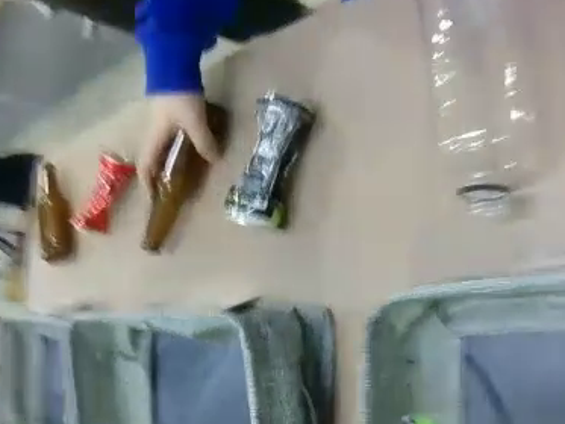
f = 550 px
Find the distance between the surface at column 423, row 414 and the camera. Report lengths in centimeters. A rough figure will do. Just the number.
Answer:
39
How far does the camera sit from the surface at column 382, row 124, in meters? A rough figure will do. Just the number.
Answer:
0.48
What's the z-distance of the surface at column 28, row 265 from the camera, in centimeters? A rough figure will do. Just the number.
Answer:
95
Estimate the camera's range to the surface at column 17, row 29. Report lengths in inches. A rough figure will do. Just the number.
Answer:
159
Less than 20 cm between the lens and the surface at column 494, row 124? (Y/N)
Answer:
N.
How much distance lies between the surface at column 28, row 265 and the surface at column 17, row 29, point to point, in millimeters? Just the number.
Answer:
3912
